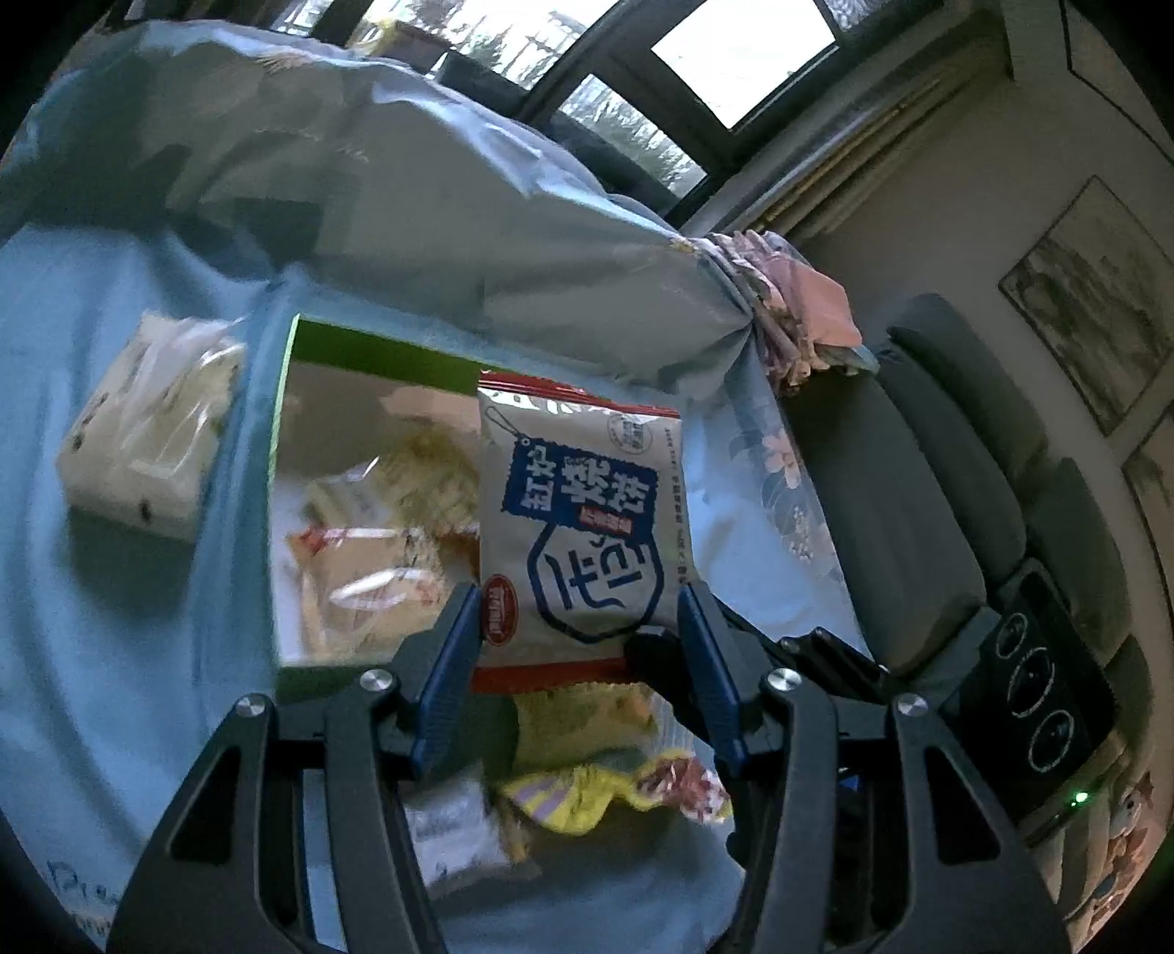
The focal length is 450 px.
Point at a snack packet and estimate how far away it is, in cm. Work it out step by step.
Location: (580, 529)
Edges: (582, 683), (585, 391)
Size in the image = √((585 - 582)² + (683 - 391)²) = 292 px
Actual size ≈ 8.9 cm
Distance = focal length · actual size / size in the image = 450 · 8.9 / 292 = 13.7 cm
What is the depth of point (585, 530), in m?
0.128
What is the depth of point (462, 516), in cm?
29.7
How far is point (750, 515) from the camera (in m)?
0.648
